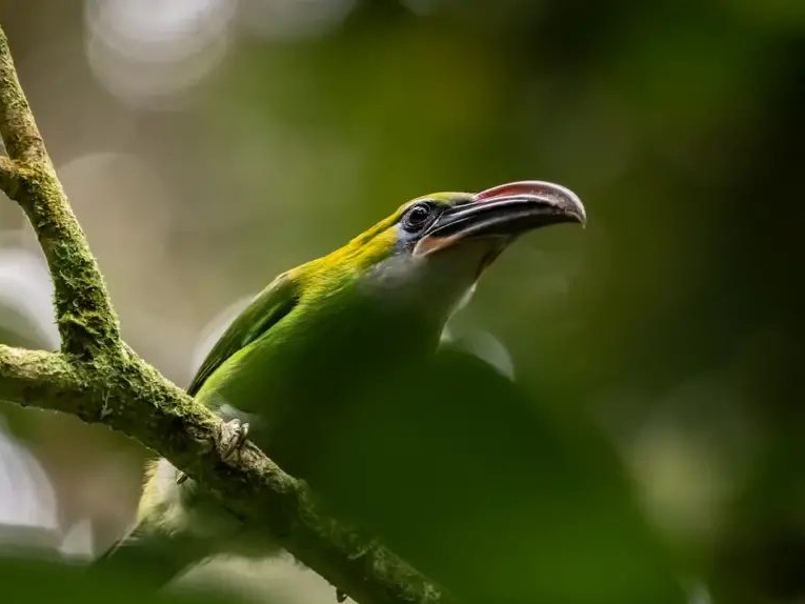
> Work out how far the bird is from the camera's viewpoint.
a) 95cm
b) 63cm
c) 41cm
b
